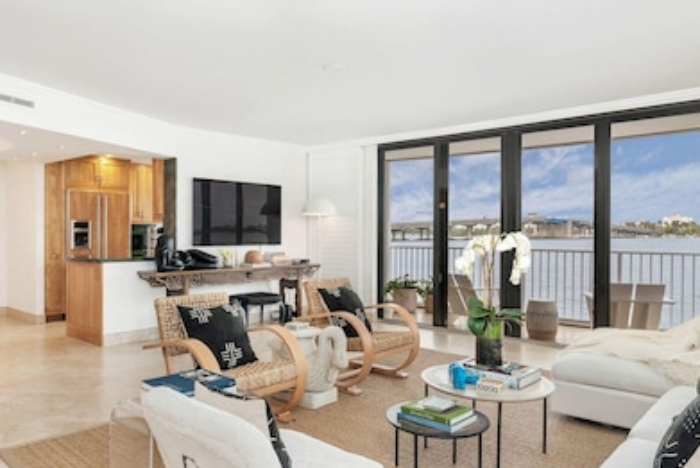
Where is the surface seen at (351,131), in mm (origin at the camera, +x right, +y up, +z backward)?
(-1, 1301, -7096)

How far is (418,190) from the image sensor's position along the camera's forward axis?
7.39 metres

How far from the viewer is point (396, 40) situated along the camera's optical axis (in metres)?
3.89

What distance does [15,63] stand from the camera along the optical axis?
4.16 meters

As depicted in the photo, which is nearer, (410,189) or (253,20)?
(253,20)

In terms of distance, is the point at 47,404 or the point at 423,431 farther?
the point at 47,404

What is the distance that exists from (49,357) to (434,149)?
5.02 m

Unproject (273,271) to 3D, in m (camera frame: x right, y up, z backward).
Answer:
(-1.04, -0.50, -7.23)

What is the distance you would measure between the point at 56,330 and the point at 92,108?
9.78 feet

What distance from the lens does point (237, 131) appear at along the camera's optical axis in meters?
7.04

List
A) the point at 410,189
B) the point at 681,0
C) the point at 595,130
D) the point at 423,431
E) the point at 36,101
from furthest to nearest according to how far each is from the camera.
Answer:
the point at 410,189
the point at 595,130
the point at 36,101
the point at 681,0
the point at 423,431

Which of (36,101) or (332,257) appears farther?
(332,257)

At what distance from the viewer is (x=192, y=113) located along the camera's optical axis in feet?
19.6

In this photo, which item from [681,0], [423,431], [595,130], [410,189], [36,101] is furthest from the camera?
[410,189]

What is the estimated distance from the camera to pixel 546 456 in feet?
10.1

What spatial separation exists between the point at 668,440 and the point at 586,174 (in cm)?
465

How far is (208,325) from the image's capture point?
355 cm

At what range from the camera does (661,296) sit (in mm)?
5826

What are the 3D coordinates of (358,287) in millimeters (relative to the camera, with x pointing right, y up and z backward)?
(99, -746, -7595)

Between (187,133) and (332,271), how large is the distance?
9.19ft

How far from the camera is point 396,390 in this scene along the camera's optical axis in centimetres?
429

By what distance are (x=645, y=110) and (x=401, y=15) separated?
10.9 ft

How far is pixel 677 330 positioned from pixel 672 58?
2.06 metres
